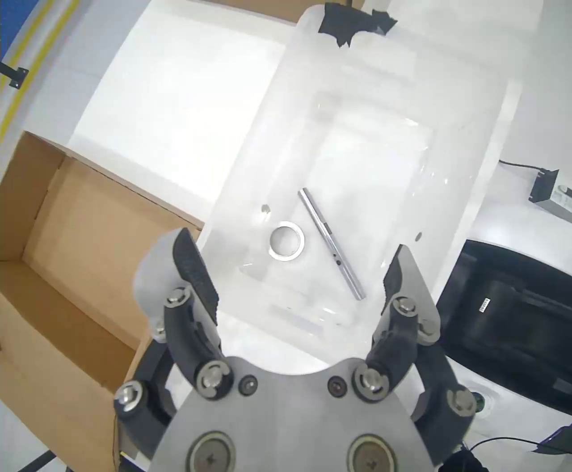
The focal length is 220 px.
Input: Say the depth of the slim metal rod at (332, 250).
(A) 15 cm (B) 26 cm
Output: (B) 26 cm
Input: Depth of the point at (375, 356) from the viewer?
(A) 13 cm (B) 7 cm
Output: (B) 7 cm
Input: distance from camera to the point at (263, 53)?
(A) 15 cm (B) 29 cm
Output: (B) 29 cm
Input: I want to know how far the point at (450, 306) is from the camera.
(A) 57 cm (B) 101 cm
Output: (A) 57 cm
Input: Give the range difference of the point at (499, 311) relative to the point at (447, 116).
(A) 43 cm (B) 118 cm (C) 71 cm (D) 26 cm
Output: (D) 26 cm
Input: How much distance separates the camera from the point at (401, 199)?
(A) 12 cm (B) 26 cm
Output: (B) 26 cm
